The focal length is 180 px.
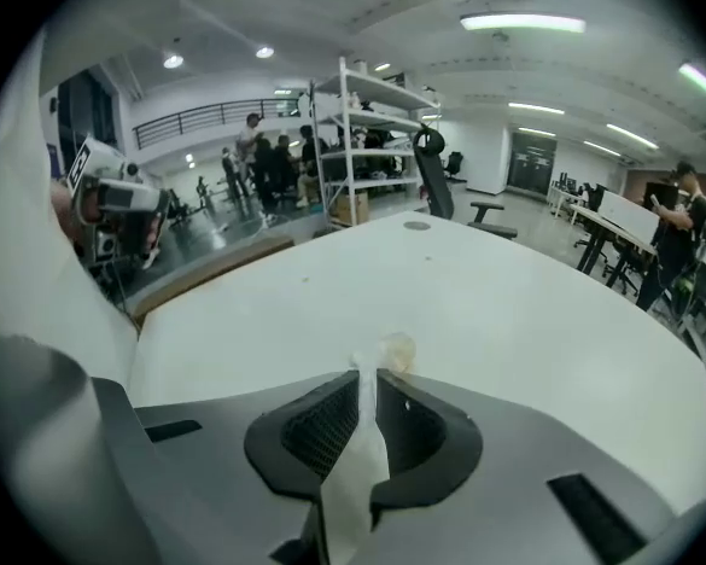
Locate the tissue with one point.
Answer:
(353, 482)

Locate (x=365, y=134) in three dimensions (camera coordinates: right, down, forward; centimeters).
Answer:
(17.8, -270.4, 279.6)

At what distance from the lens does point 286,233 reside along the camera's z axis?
7.266ft

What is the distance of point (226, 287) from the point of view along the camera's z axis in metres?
0.239

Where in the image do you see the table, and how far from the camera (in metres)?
(491, 303), 0.167 metres

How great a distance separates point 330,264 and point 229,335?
154mm

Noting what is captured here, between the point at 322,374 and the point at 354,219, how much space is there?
208.8cm

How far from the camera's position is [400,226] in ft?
1.200

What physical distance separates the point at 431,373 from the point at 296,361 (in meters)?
0.107

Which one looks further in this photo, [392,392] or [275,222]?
[275,222]

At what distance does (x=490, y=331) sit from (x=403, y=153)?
2.819m

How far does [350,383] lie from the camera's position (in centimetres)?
9.1

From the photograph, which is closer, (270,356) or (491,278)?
(270,356)

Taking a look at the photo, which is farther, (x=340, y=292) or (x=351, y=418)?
(x=340, y=292)

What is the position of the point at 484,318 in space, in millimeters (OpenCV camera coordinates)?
(130, 36, 153)

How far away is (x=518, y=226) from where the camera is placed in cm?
245.8

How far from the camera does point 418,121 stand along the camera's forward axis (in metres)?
2.467

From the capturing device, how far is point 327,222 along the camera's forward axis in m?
2.557

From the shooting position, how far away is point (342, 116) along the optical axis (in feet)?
4.849
